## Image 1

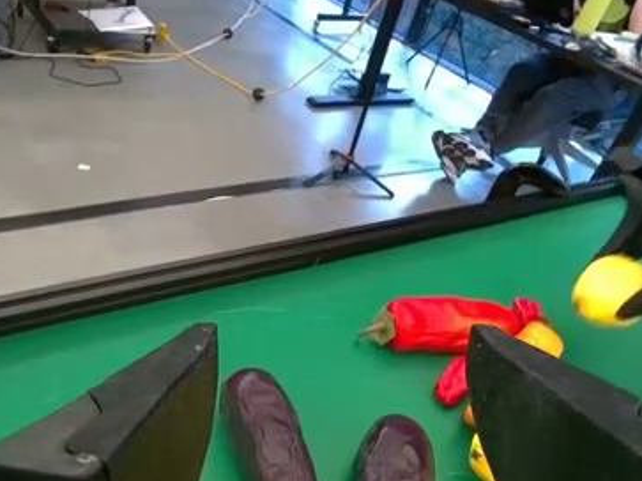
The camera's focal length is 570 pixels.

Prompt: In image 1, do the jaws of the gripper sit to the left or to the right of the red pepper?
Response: Left.

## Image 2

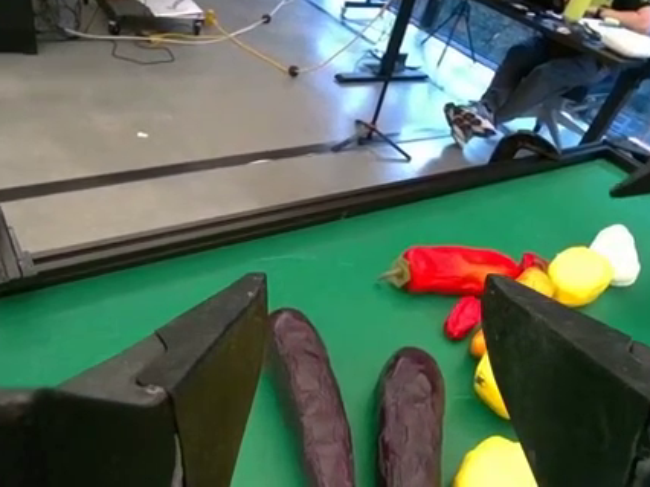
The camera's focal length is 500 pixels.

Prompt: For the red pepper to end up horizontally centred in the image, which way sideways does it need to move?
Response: Left.

